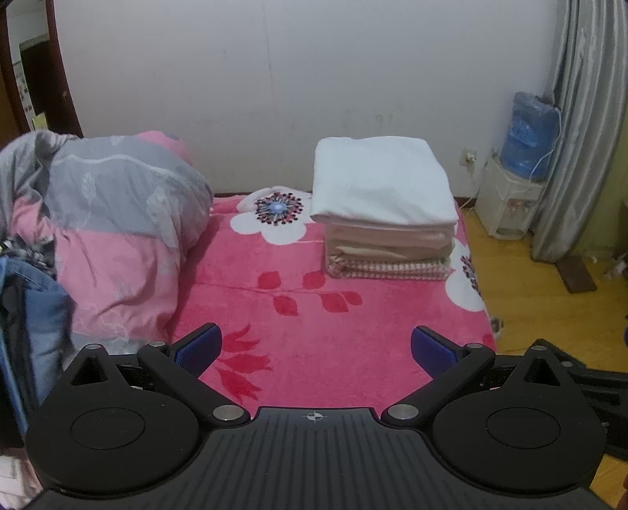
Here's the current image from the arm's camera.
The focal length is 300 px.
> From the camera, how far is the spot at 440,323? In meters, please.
0.467 meters.
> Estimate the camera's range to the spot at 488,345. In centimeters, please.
43.3 centimeters.
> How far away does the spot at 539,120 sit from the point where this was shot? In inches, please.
34.3 inches.
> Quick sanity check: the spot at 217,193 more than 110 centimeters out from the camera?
Yes.
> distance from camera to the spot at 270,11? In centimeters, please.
88.0 centimeters.
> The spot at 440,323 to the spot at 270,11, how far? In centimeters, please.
123.2 centimeters.
